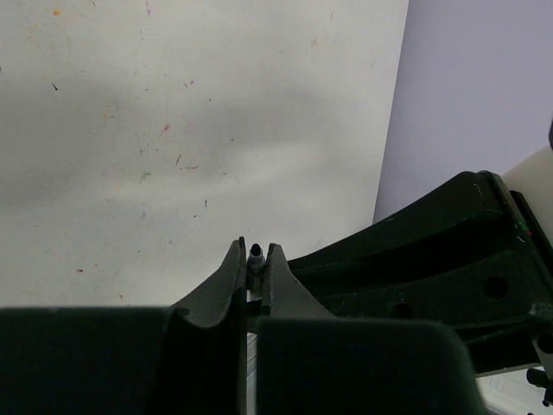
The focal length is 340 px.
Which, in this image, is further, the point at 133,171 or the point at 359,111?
the point at 359,111

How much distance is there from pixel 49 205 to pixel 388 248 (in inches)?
7.61

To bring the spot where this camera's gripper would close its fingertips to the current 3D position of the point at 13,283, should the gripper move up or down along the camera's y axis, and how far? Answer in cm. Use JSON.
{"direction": "down", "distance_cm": 2.5}

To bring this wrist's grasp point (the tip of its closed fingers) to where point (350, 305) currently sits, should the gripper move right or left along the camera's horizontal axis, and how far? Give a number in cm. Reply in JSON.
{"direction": "right", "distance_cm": 3.6}

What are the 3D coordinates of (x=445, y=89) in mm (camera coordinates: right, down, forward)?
(322, -228, 634)

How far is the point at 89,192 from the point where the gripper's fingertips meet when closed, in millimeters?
138

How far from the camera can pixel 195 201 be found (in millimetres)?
296

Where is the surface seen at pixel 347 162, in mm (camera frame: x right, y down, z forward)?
(115, -74, 538)

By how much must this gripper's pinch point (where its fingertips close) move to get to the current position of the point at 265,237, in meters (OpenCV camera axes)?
(-0.005, 0.015, 0.251)

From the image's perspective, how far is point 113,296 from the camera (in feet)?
0.83

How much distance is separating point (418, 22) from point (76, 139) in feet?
2.17

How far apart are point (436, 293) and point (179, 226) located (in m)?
0.22

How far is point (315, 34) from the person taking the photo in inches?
14.91

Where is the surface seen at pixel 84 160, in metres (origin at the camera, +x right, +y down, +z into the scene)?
(-0.120, -0.031, 0.211)

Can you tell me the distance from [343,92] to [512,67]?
13.18 inches

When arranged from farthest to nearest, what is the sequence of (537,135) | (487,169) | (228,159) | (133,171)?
(487,169) > (537,135) > (228,159) > (133,171)

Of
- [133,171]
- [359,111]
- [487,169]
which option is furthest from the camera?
[487,169]

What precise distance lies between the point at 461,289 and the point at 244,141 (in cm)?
25.0

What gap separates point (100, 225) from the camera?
23.0 centimetres

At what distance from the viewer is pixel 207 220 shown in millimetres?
314

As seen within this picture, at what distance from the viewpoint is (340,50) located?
43.1 centimetres

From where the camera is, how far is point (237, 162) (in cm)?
32.8

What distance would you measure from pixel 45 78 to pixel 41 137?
3.3cm

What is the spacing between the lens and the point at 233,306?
0.270 feet

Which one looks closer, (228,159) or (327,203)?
(228,159)

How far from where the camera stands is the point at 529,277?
0.348 feet
